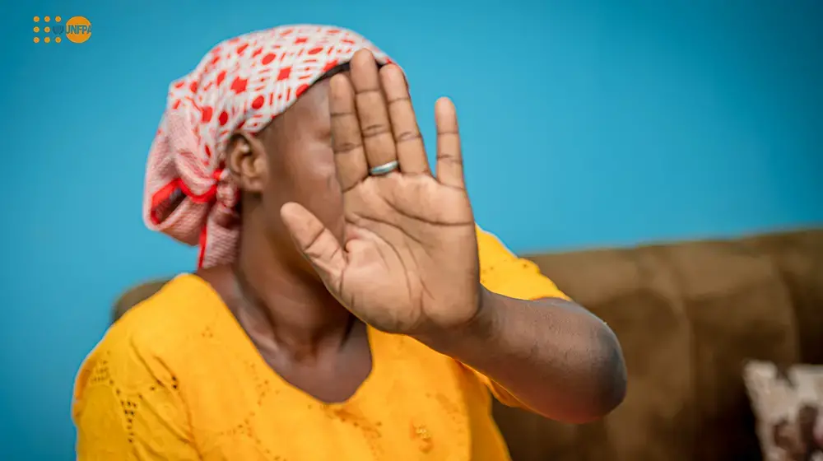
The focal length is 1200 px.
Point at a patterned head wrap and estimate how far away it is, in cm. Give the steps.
Location: (222, 111)
Opposite edges: (155, 230), (304, 25)
Size in the image = √((304 − 155)² + (230 − 25)²) = 253 px
True size ≈ 27.0 cm
Distance from the camera = focal length × true size / size in the image = 1200 × 27.0 / 253 = 128.1 cm
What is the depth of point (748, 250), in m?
1.810
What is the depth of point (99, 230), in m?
1.715
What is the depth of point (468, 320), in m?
1.043
